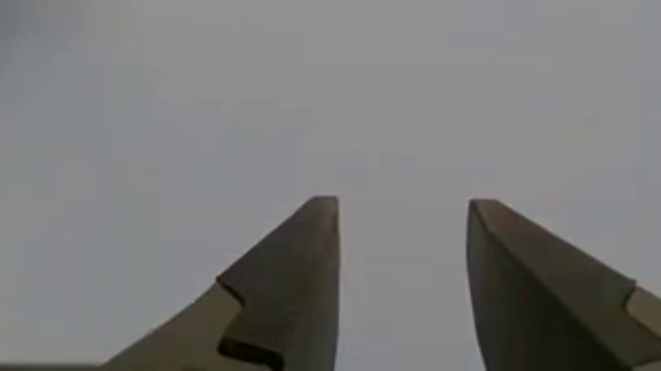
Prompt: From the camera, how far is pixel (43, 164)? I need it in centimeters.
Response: Around 24.3 cm.

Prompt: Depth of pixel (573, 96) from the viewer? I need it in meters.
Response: Around 0.245 m.

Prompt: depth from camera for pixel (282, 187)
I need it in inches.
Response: Around 9.6 in.

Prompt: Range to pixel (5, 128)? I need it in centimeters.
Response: Around 24.6 cm.

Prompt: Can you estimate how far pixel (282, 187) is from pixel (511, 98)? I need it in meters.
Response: Around 0.088 m.

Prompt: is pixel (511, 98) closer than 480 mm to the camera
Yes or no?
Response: Yes.

